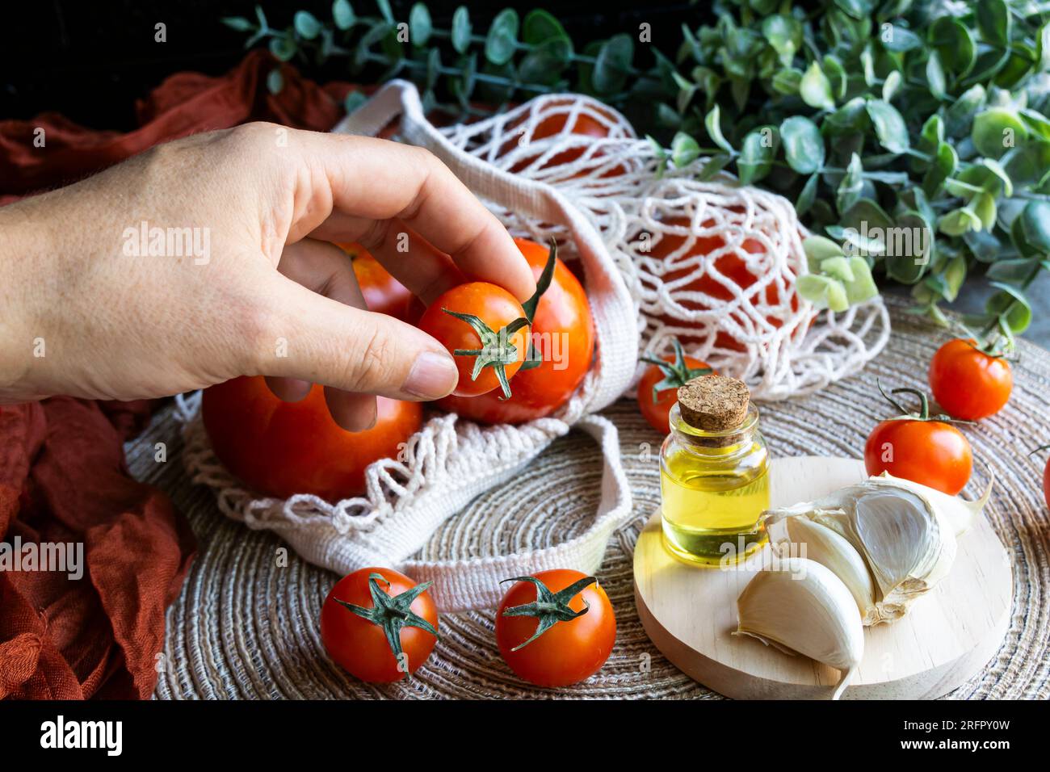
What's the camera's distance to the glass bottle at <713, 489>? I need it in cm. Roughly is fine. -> 39 cm
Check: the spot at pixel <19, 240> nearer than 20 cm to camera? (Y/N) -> N
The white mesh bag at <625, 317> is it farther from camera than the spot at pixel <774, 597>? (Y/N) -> Y
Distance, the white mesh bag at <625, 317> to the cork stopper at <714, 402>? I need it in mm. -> 78 mm
